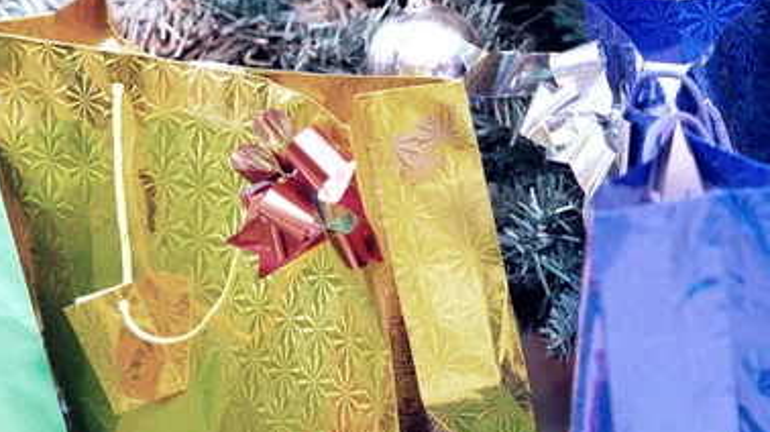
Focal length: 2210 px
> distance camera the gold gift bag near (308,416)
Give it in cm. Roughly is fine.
96 cm
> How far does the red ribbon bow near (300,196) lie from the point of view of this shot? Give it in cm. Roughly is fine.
91 cm
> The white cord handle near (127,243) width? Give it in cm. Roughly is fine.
5 cm
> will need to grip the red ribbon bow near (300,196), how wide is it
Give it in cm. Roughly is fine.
6 cm
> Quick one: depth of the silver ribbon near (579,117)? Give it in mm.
912 mm
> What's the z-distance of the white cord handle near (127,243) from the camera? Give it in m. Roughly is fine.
1.01 m
